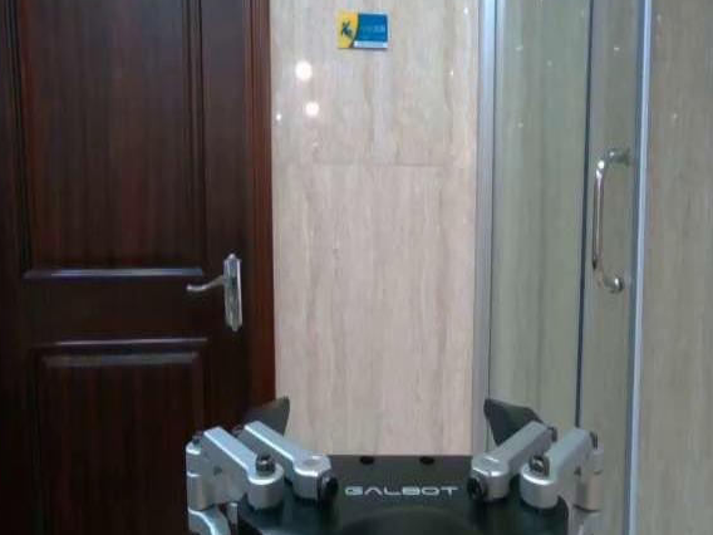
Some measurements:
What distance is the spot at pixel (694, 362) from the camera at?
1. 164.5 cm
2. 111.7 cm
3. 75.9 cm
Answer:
2
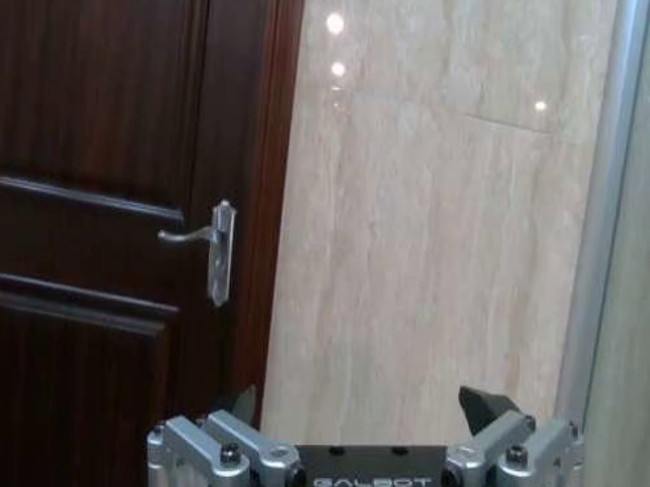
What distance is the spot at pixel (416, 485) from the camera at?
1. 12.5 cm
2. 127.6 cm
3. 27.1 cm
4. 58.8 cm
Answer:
1
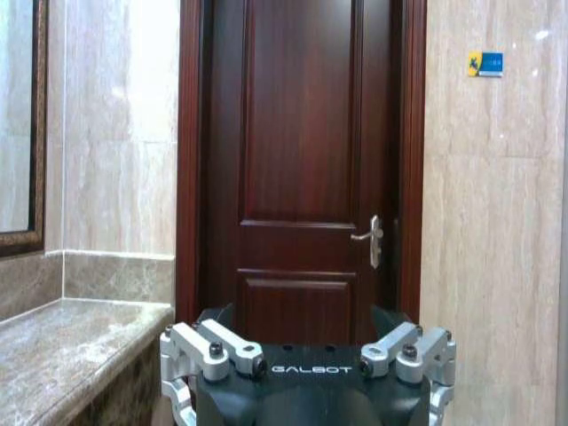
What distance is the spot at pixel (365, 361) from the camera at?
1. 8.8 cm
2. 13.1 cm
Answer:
2
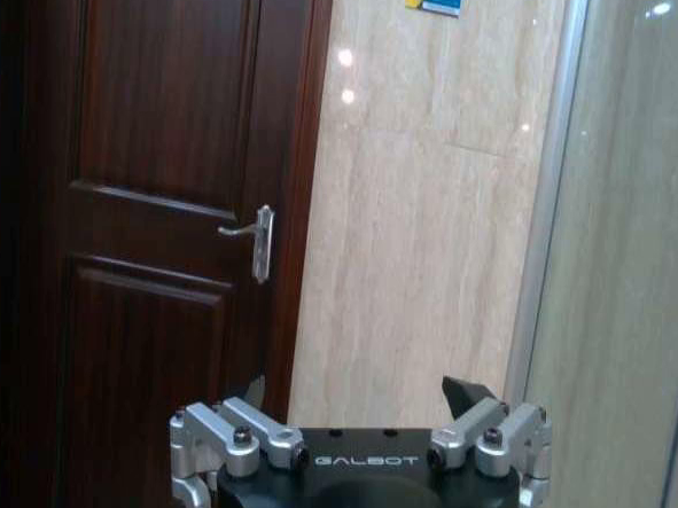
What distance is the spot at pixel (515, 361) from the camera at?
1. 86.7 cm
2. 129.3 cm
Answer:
1
